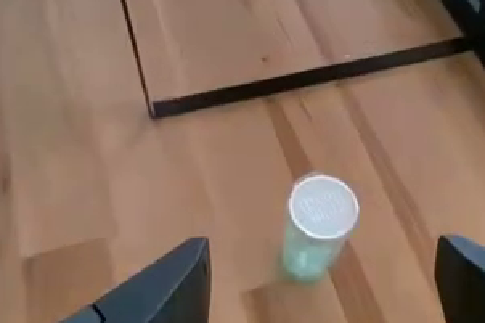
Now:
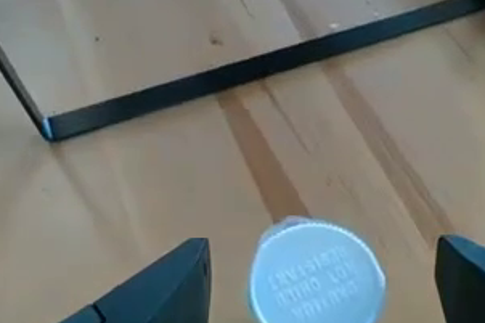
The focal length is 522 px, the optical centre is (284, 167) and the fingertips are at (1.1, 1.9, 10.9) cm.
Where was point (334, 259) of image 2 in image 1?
[336, 197]
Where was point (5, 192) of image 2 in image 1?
[124, 149]
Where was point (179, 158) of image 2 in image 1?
[237, 139]
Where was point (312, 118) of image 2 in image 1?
[328, 122]
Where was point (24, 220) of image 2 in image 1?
[137, 169]
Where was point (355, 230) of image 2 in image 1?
[350, 187]
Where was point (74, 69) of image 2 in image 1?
[169, 69]
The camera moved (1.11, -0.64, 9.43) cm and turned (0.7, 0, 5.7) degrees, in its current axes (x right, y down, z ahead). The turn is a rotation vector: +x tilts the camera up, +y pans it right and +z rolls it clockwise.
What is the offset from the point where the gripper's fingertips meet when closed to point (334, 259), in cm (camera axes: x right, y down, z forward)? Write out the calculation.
In image 1: (336, 197)
Lens distortion: small
Without the rotation = (336, 197) rotated by (-0.7, 0, -5.7) degrees = (339, 198)
Shift in y = 198 - 259 = -61 px
Pixels from centre = 198 - 167 = 31 px
Depth = (focal length * move down - pixels from centre * move ahead) / shift = (522 * (-0.64) - 31 * 9.43) / (-61) = (-334.08 - 292.33) / (-61) = -626.41 / (-61) = 10.3 cm
Right of the camera = (x - centre x) * depth / focal length = (334 - 284) * 10.3 / 522 = 1.0 cm
Down from the camera = (y - centre y) * depth / focal length = (259 - 167) * 10.3 / 522 = 1.8 cm
Offset = (right, down, depth) - fingertips = (1.0, 1.8, 10.3) - (1.1, 1.9, 10.9) = (-0.1, -0.1, -0.6) cm
Between the fingers? yes
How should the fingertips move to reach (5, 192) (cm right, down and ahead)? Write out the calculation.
In image 1: (124, 149)
Lens distortion: small
Without the rotation = (124, 149) rotated by (-0.7, 0, -5.7) degrees = (123, 171)
Shift in x = 123 - 5 = 118 px
Pixels from centre = 123 - 284 = -161 px
Depth = (focal length * move right - pixels from centre * move ahead) / shift = (522 * 1.11 - (-161) * 9.43) / 118 = (579.42 - (-1518.23)) / 118 = 2097.65 / 118 = 17.8 cm
Right of the camera = (x - centre x) * depth / focal length = (5 - 284) * 17.8 / 522 = -9.5 cm
Down from the camera = (y - centre y) * depth / focal length = (192 - 167) * 17.8 / 522 = 0.9 cm
Offset = (right, down, depth) - fingertips = (-9.5, 0.9, 17.8) - (1.1, 1.9, 10.9) = (-10.6, -1.0, 6.9) cm
Between the fingers? no
